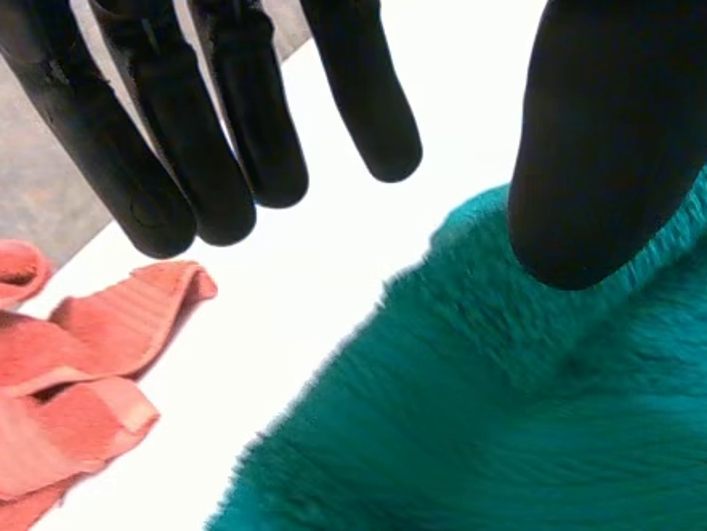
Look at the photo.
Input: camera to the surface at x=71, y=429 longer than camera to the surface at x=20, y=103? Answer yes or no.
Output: no
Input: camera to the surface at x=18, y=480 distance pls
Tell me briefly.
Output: About 32.5 cm.
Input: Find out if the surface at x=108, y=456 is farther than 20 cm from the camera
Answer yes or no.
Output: yes
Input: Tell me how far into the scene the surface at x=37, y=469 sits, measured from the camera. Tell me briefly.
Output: Around 32.6 cm.
